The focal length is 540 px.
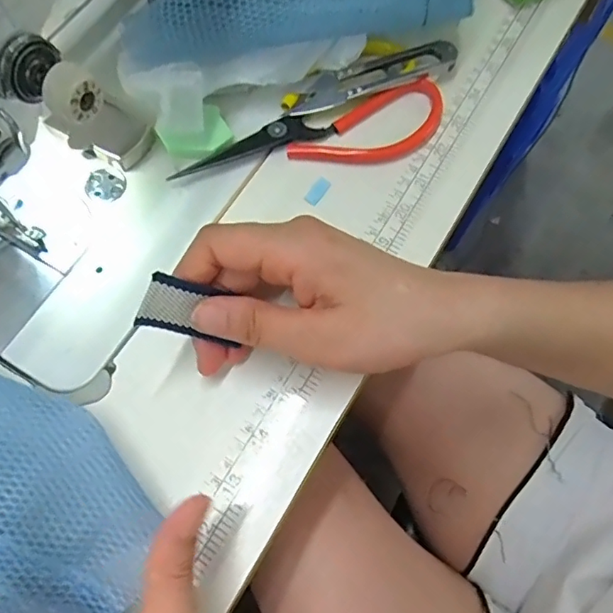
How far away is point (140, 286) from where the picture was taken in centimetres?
30.7

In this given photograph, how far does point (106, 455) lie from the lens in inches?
9.93

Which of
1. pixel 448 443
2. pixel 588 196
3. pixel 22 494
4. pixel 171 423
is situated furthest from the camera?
pixel 588 196

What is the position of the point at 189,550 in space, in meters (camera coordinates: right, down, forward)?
(-0.044, 0.091, 0.202)

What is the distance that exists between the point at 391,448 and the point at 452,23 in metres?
0.343

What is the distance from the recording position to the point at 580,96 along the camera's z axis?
1.063m

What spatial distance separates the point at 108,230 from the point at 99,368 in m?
0.084

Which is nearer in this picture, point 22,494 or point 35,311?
point 22,494

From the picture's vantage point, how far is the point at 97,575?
23.3 cm

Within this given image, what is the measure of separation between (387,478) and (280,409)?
30.4 centimetres

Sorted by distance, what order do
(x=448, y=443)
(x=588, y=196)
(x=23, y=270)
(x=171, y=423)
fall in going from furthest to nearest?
(x=588, y=196)
(x=448, y=443)
(x=23, y=270)
(x=171, y=423)

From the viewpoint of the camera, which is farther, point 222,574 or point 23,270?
point 23,270

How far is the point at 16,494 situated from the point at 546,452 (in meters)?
0.368

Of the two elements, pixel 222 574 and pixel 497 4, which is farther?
pixel 497 4

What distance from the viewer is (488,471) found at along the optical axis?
17.44 inches

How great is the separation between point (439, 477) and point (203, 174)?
316mm

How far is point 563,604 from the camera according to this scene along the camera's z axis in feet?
1.223

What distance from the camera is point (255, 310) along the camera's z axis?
24.8 cm

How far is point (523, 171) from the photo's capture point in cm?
103.3

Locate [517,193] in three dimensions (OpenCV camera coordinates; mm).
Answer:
(410, -220, 1048)

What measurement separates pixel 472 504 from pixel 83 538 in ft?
1.044

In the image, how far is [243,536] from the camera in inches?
10.16

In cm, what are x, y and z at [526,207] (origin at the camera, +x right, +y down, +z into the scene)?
(42.9, -19.3, 105.4)
